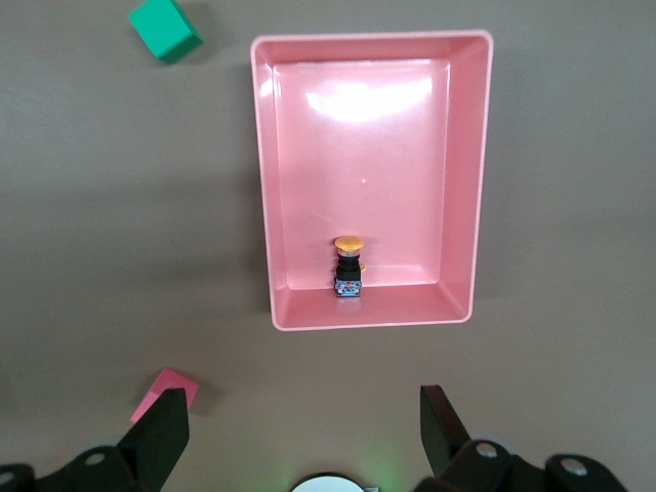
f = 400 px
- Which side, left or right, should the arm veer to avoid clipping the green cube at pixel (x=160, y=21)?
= right
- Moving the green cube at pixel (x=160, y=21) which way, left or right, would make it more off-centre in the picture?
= left
